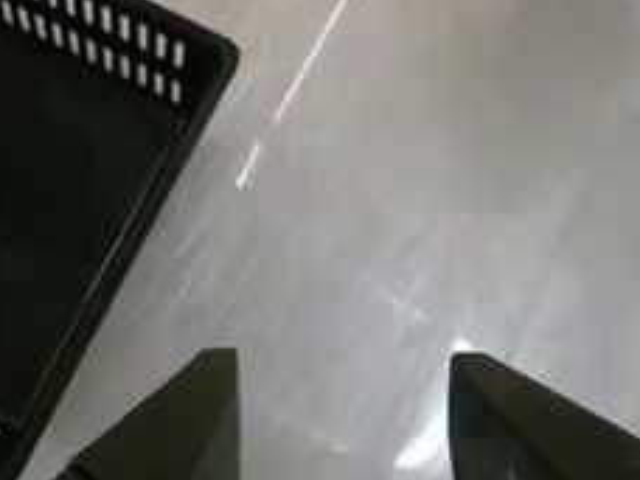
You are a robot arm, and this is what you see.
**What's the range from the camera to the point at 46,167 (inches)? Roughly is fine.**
Roughly 13 in.

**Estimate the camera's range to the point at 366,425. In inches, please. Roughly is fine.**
Roughly 13 in.

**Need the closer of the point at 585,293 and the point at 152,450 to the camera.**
The point at 152,450.

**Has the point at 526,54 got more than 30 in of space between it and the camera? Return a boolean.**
False

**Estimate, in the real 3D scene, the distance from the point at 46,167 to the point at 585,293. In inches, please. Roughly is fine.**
Roughly 8 in.

